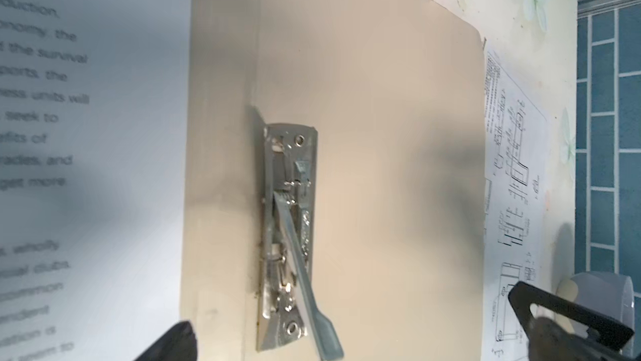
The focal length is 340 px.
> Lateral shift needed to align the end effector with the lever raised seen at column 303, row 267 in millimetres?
Left by 24 millimeters
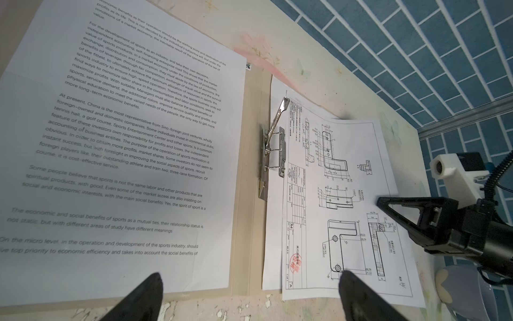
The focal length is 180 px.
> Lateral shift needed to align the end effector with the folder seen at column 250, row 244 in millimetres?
Right by 2 millimeters
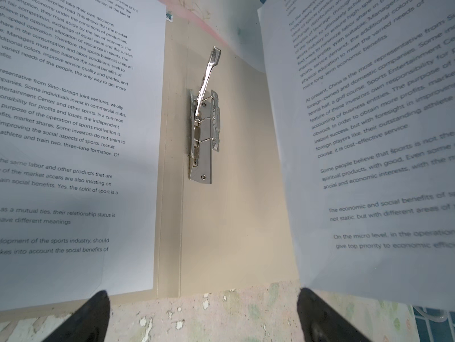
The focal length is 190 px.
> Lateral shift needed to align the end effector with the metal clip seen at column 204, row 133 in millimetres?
Right by 4 millimeters
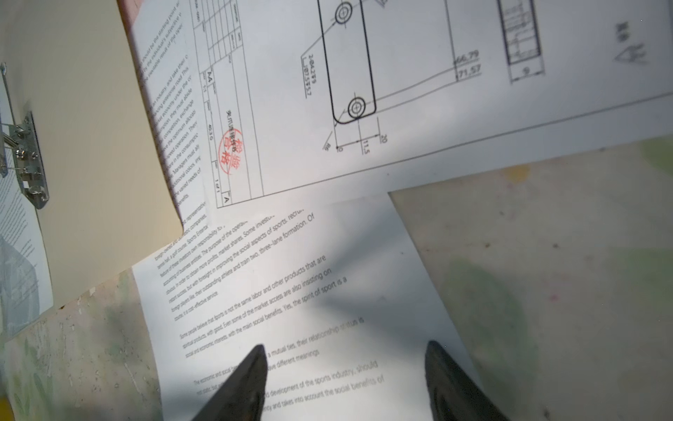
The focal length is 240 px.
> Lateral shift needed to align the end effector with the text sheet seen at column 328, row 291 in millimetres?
Left by 5 millimeters
